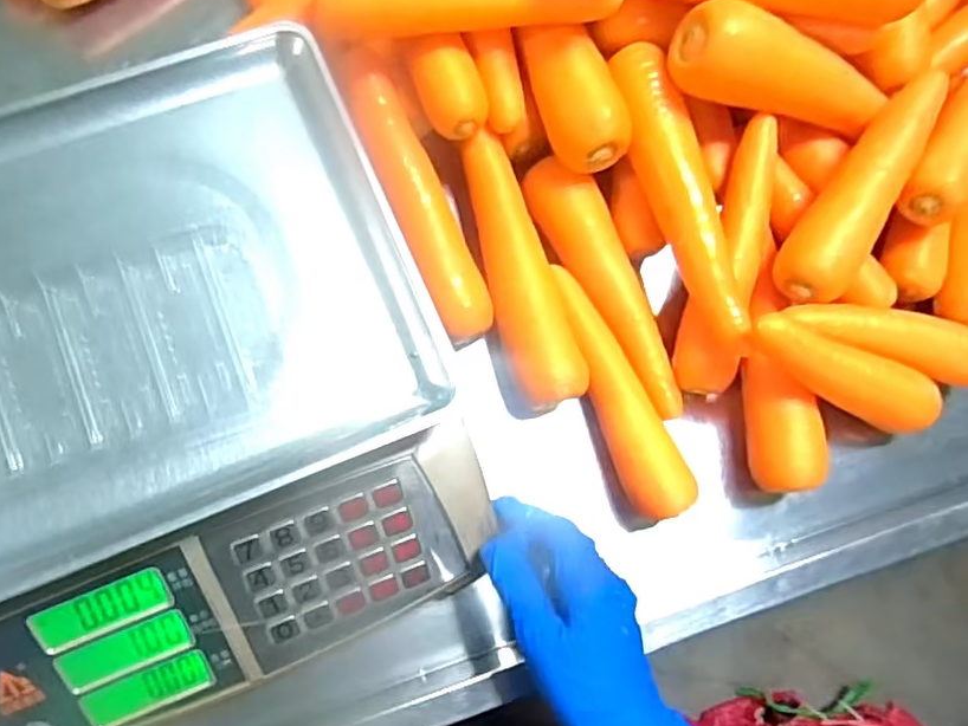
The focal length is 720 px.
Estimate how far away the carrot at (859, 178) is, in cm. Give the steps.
Edge pixels: (935, 72), (794, 304)
True size ≈ 18.8 cm
Size in pixels = √((935 - 794)² + (304 - 72)²) = 271 px
Depth = focal length × true size / size in pixels = 720 × 18.8 / 271 = 49.9 cm
